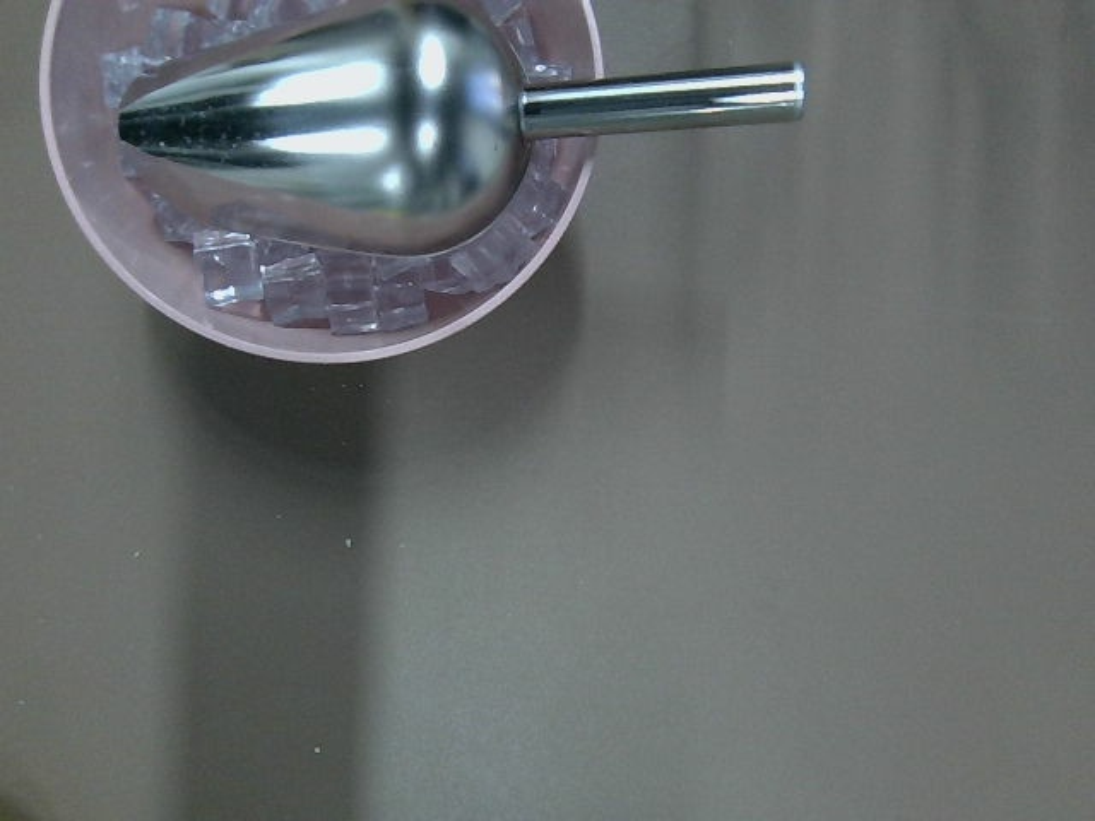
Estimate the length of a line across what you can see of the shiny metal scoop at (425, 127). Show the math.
True span ~ 23.7 cm
Edge pixels: (135, 148), (802, 100)
Apparent span = sqrt((802 - 135)**2 + (148 - 100)**2) = 669 px
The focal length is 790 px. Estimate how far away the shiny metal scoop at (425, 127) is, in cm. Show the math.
Depth = focal length * true span / apparent span = 790 * 23.7 / 669 = 28.0 cm
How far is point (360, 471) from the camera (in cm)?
37.7
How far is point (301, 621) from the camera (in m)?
0.375
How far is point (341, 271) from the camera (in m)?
0.324
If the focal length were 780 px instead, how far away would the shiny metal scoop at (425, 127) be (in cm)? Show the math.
Depth = focal length * true span / apparent span = 780 * 23.7 / 669 = 27.6 cm
